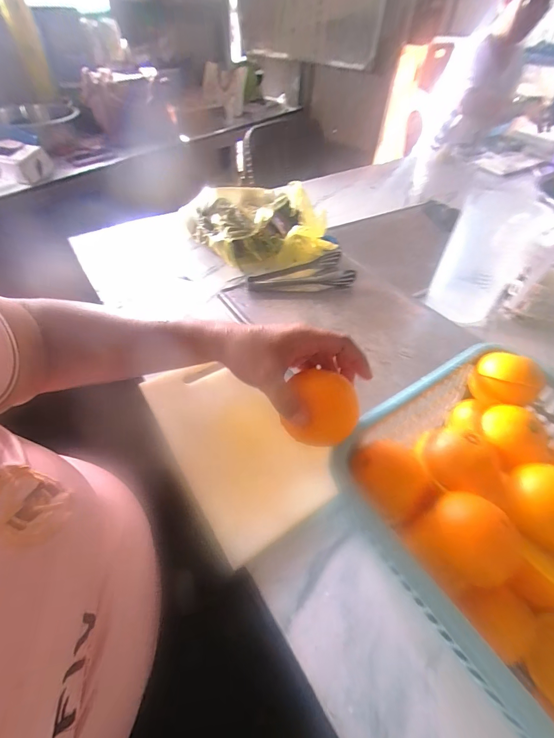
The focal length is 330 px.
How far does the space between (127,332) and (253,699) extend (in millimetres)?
609

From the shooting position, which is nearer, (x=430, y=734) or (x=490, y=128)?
(x=430, y=734)

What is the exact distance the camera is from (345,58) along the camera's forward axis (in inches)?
78.33

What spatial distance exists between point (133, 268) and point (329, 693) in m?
0.876

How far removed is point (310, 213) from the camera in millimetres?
751

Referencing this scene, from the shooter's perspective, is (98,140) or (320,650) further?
(98,140)

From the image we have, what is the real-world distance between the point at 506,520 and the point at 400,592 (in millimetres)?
150

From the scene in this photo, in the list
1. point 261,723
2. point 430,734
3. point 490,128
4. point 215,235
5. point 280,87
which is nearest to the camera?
point 430,734

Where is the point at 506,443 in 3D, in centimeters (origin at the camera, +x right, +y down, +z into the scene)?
(23.9, 7.8, 34.2)

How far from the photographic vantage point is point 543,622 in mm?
301

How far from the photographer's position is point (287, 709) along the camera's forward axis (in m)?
0.514

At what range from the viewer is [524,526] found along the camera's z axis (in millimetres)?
294

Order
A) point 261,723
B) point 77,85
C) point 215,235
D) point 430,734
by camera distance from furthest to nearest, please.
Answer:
point 77,85 → point 215,235 → point 261,723 → point 430,734

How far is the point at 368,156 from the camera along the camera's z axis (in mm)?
2281

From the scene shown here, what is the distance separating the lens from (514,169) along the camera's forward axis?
1.285m

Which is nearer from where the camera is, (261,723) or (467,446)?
(467,446)

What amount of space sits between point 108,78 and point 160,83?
0.944 feet

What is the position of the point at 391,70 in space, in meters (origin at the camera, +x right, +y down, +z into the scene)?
(0.732, -1.914, 2.099)

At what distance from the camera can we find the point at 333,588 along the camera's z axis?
34.9 centimetres

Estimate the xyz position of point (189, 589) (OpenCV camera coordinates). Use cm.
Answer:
(-15.6, 39.5, 58.5)

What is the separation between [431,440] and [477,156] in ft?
4.799

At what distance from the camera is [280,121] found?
219.5 cm

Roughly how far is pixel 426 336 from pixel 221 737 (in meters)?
0.719
